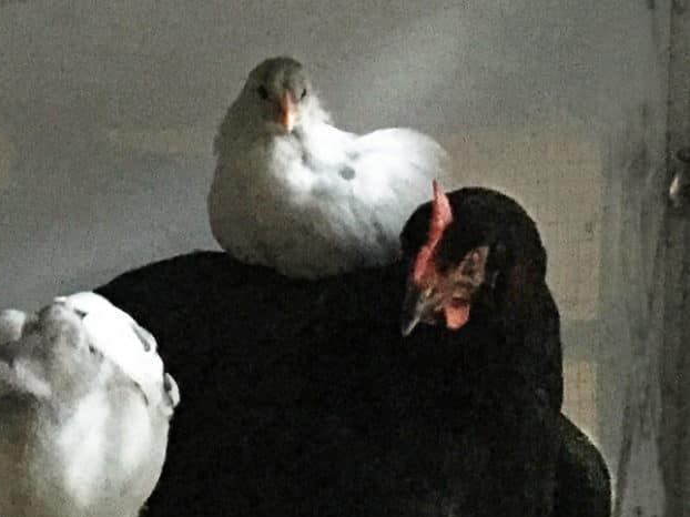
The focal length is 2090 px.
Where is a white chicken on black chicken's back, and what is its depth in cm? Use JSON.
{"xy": [311, 179], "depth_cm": 133.6}
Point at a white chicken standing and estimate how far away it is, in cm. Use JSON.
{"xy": [52, 439], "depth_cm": 111.5}
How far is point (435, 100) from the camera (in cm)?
155.5
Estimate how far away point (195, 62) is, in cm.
149.9
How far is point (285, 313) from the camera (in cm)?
129.5
